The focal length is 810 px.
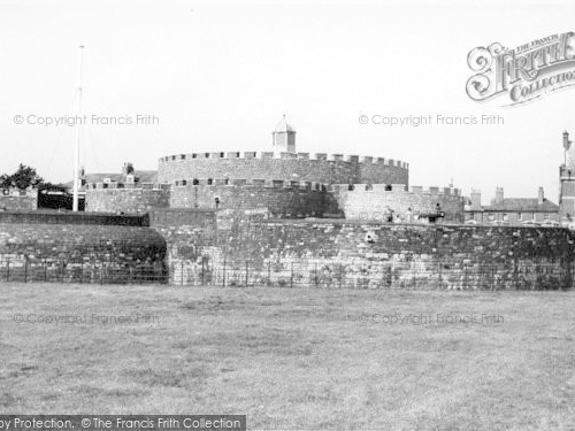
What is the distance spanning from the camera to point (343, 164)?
127 feet

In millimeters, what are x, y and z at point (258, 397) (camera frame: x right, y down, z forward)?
(-376, 2331, 10348)

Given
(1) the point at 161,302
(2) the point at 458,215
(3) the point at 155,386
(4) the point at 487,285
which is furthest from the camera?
(2) the point at 458,215

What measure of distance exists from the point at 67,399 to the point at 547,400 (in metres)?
6.17

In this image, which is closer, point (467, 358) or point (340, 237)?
point (467, 358)

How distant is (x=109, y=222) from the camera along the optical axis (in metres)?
29.3

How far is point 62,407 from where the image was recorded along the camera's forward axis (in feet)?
31.3

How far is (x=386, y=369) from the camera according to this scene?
1221 centimetres

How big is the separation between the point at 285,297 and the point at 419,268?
6.09m

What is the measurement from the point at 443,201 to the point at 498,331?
22.2 m

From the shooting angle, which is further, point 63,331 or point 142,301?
point 142,301

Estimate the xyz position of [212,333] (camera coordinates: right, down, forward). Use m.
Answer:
(-1.40, 2.21, 15.02)

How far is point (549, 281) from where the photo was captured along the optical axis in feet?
89.7

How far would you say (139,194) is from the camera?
36.3 m

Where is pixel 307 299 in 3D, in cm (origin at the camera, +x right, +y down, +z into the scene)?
(53, 223, 2144)

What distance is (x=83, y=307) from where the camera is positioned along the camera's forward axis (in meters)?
18.7

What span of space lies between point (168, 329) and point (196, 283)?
12665 millimetres

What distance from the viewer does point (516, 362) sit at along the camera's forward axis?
12996 millimetres

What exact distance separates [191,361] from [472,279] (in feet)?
51.6

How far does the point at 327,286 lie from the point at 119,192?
47.1 feet

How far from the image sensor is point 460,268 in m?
26.3

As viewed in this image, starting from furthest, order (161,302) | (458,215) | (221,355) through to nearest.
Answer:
(458,215) → (161,302) → (221,355)

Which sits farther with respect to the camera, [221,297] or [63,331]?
[221,297]
